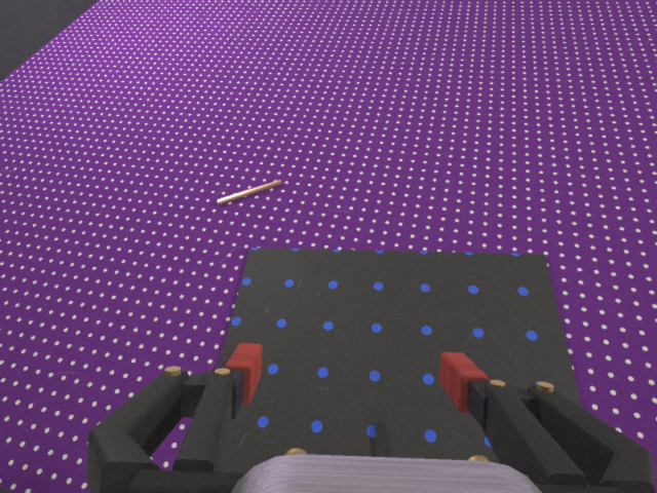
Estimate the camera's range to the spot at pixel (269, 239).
Around 36.5 cm.
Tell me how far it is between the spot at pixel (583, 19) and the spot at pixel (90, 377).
Around 65.5 cm.
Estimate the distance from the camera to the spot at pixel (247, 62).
Around 54.8 cm.
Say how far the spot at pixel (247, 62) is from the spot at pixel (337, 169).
Around 24.3 cm.
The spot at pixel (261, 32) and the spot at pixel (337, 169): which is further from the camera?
The spot at pixel (261, 32).
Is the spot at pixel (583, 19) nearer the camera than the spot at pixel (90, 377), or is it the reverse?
The spot at pixel (90, 377).
